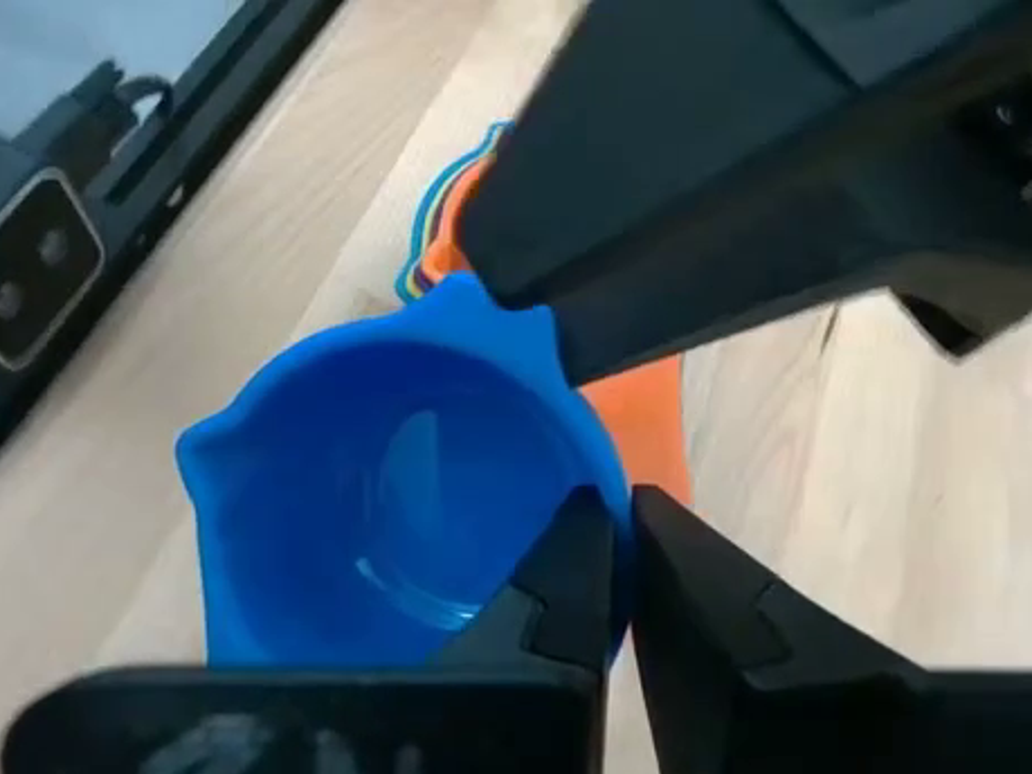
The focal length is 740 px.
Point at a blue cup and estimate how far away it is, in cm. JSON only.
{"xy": [399, 451], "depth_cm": 12.2}
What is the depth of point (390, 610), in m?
0.12
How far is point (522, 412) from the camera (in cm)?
11.4
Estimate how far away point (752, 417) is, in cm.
27.4
